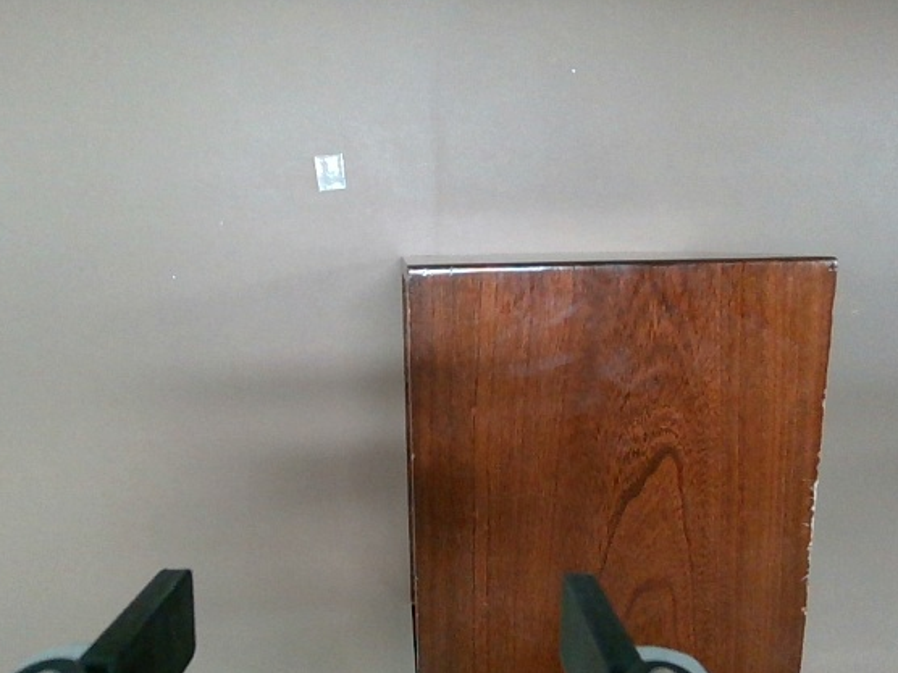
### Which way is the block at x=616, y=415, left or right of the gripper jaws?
Right.

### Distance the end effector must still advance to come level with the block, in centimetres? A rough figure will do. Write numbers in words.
Twenty-one centimetres.

